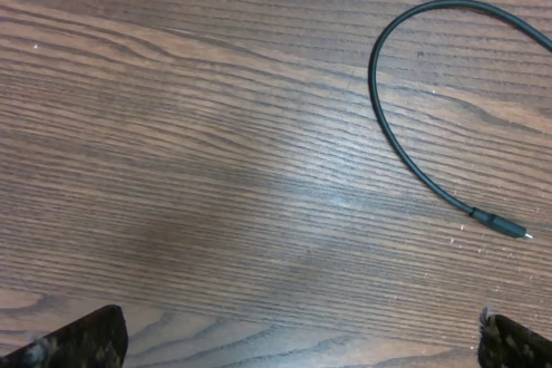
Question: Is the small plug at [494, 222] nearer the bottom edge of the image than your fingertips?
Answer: no

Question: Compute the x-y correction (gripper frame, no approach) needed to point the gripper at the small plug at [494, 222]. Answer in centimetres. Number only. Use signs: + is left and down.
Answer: (-12, 4)

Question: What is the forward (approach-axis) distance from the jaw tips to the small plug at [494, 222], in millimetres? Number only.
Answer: 129

